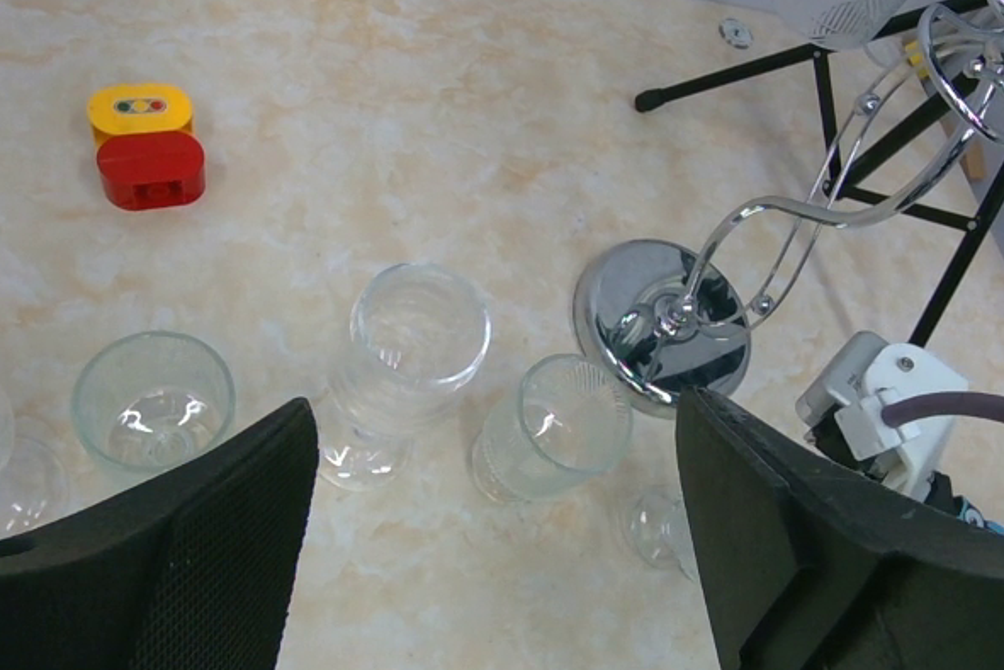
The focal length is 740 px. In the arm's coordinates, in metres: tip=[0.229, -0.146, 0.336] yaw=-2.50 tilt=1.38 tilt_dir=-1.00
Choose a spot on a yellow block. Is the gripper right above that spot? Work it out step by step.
Yellow block: pixel (131, 109)
Going straight down, the gripper lands at: (320, 606)
Offset right in the image: about -0.162 m
Offset up in the image: about 0.291 m
Image right, in the arm's axes = (cos(yaw), sin(yaw)) = (cos(-2.50), sin(-2.50)) = (-0.801, -0.598)
Image up, in the arm's axes = (-sin(yaw), cos(yaw)) = (0.598, -0.801)
Move = offset right * image right + offset up * image up = -0.162 * (-0.801, -0.598) + 0.291 * (0.598, -0.801) = (0.304, -0.136) m
New position = tip + move = (0.229, -0.146) + (0.304, -0.136) = (0.533, -0.282) m
Distance to move = sqrt(0.304^2 + (-0.136)^2) = 0.333 m
Lined up (within 0.02 m)? 0.333 >= 0.02, so no
